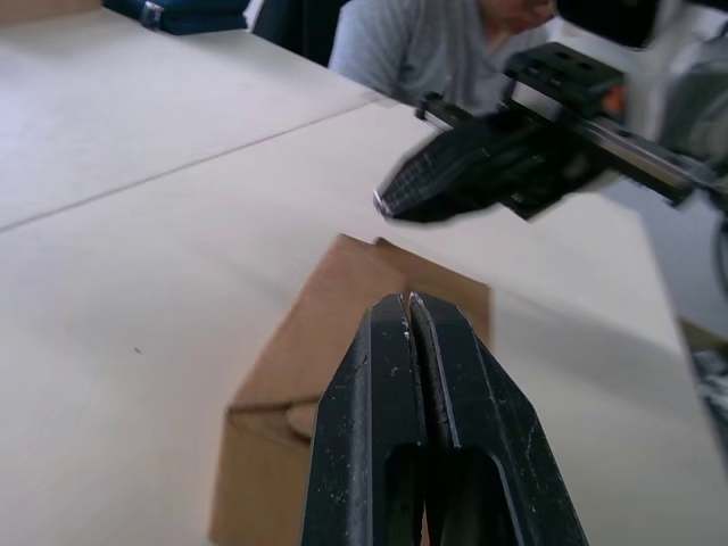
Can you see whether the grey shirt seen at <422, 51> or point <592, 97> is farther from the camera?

The grey shirt seen at <422, 51>

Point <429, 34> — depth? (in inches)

Around 28.6 inches

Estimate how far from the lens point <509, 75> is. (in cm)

Around 16.2 centimetres

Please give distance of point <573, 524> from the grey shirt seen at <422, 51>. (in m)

Around 0.797 metres

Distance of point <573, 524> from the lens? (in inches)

Around 2.1 inches

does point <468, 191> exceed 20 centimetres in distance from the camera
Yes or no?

No

